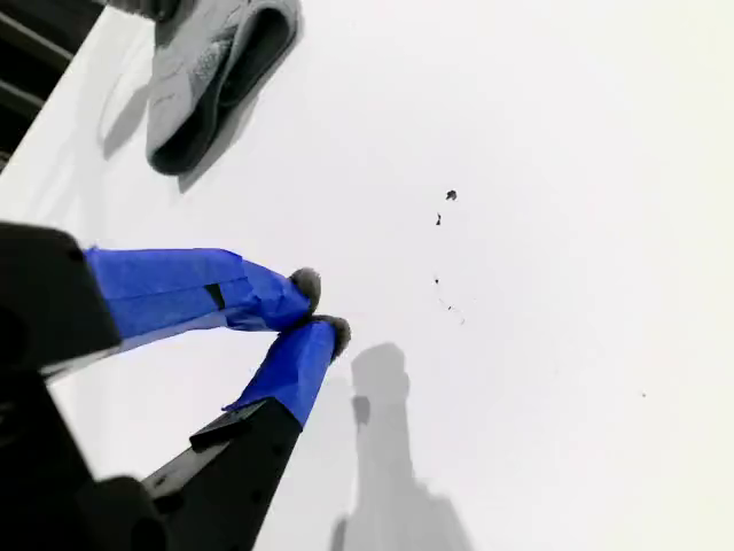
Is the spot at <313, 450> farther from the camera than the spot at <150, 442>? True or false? false
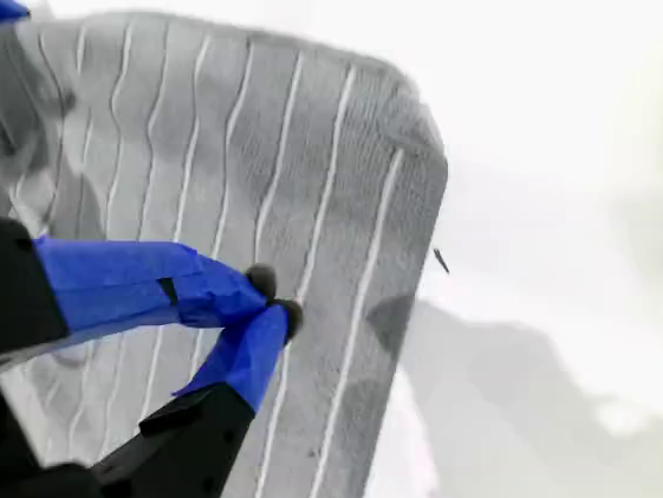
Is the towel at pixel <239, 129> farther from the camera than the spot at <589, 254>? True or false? true
